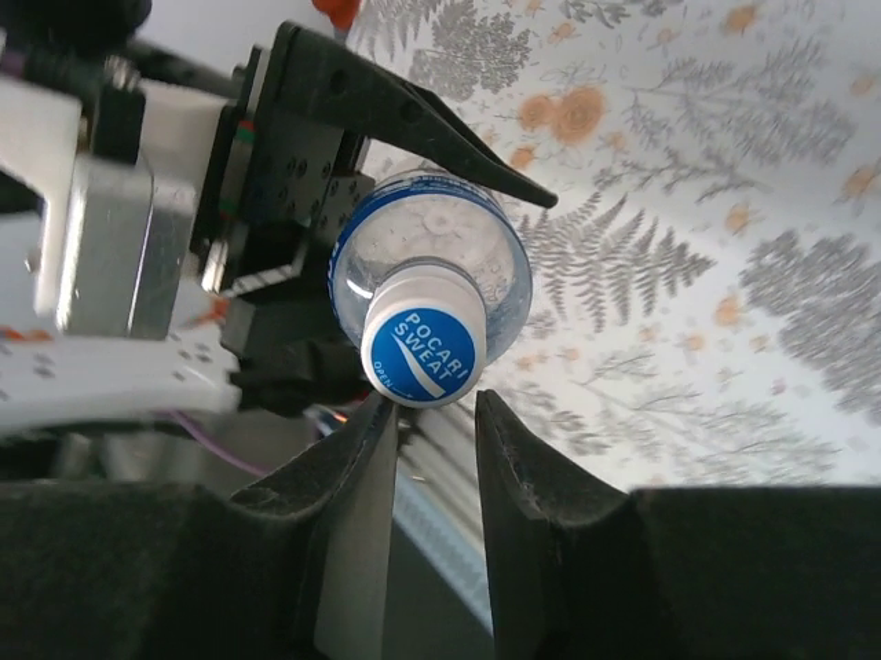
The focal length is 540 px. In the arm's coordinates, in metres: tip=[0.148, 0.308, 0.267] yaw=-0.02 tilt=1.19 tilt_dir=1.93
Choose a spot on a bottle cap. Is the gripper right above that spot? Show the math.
Bottle cap: pixel (423, 344)
Going straight down, the gripper lands at: (722, 410)
Offset right in the image ≈ 0.016 m (measured in the arm's xy plane; from this camera angle, the point appears left of the landing spot)
Offset up in the image ≈ 0.010 m
Image right, in the arm's axes = (cos(yaw), sin(yaw)) = (cos(-0.02), sin(-0.02)) = (1.000, -0.020)
Image up, in the arm's axes = (-sin(yaw), cos(yaw)) = (0.020, 1.000)
Move = offset right × image right + offset up × image up = 0.016 × (1.000, -0.020) + 0.010 × (0.020, 1.000) = (0.016, 0.010) m
New position = tip + move = (0.148, 0.308) + (0.016, 0.010) = (0.164, 0.318) m
Length of the move = √(0.016² + 0.010²) = 0.019 m
Lined up (within 0.02 m)? 0.019 < 0.02, so yes
